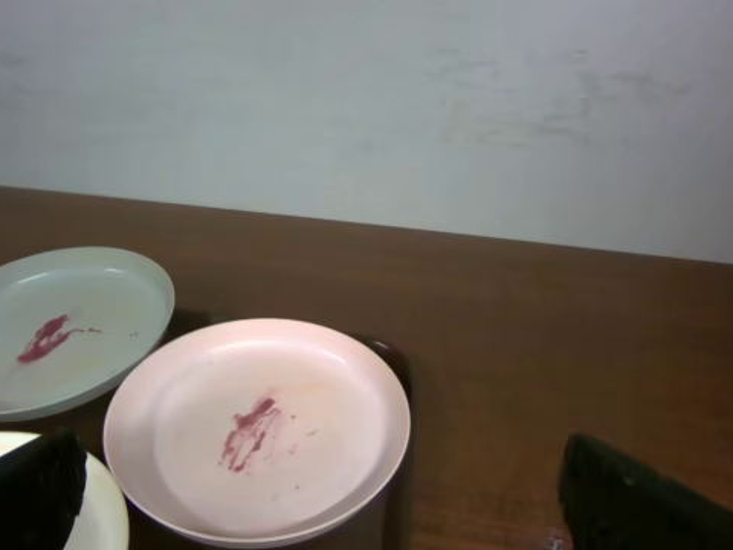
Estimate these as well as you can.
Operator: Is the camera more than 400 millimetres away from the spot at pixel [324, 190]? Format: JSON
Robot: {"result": true}
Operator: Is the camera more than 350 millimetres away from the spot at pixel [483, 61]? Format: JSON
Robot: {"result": true}
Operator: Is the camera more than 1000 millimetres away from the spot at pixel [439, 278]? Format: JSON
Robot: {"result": false}
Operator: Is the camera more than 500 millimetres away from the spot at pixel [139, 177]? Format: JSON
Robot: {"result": true}
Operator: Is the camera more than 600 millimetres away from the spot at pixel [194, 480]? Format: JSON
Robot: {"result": false}
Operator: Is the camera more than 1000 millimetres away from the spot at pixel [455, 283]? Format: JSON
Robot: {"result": false}
